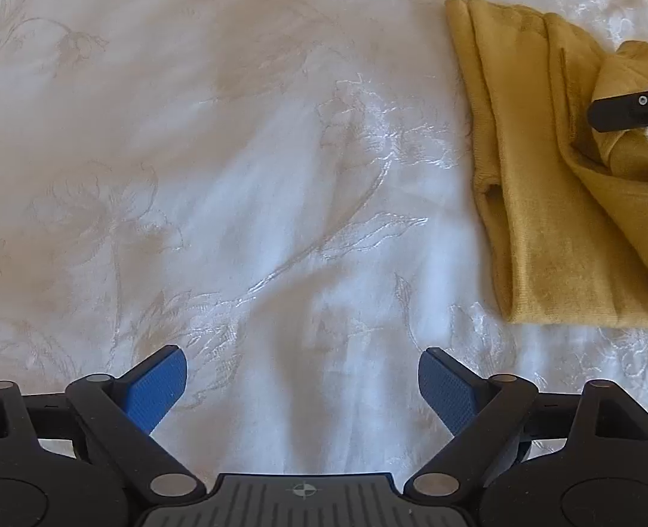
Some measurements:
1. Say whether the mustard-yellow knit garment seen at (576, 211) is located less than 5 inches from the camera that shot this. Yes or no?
no
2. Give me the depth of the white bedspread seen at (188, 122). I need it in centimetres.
It's 20.1 centimetres away.
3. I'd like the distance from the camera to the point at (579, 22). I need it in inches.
Approximately 11.8 inches.
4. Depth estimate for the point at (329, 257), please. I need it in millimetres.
Estimated at 194 millimetres.
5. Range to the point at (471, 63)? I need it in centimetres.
Roughly 24.8 centimetres from the viewpoint.
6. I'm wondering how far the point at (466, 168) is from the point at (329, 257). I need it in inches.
I'd say 3.7 inches.
